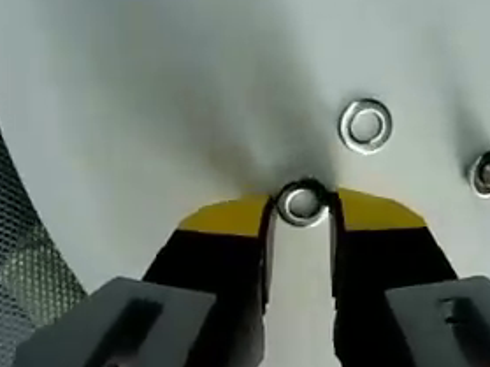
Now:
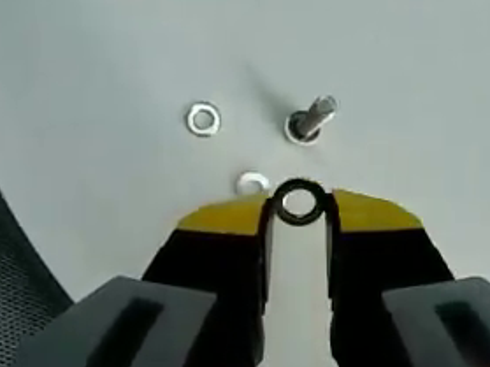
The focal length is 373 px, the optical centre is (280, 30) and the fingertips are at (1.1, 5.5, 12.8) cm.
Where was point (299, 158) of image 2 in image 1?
[463, 209]
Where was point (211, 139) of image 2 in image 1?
[368, 156]
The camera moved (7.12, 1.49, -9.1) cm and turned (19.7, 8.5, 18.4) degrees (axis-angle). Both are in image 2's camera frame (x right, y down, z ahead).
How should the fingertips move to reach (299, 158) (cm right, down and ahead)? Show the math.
In image 1: (463, 209)
Lens distortion: too large to triangulate
Estimated depth ≈ 19.9 cm
Right of the camera ≈ 1.1 cm
Down from the camera ≈ 7.2 cm
Offset = (right, down, depth) − fingertips = (1.1, 7.2, 19.9) − (1.1, 5.5, 12.8) = (0.0, 1.7, 7.1) cm
If I closed now, would that point be between the fingertips? no
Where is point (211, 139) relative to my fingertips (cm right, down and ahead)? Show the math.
In image 1: (368, 156)
Lens distortion: small
With the camera's turn undone = (368, 156) rotated by (-19.7, -8.5, -18.4) degrees = (385, 281)
Parallax in x = 385 − 211 = 174 px
Pixels from centre = 385 − 280 = 105 px
Depth = (focal length × move right − pixels from centre × move ahead) ÷ parallax = (373 × 7.12 − 105 × (-9.1)) ÷ 174 = (2655.76 − (-955.5)) ÷ 174 = 3611.26 ÷ 174 = 20.8 cm
Right of the camera ≈ -4.0 cm
Down from the camera ≈ 6.4 cm
Offset = (right, down, depth) − fingertips = (-4.0, 6.4, 20.8) − (1.1, 5.5, 12.8) = (-5.1, 0.9, 8.0) cm
If I closed now, would that point be between the fingertips? no
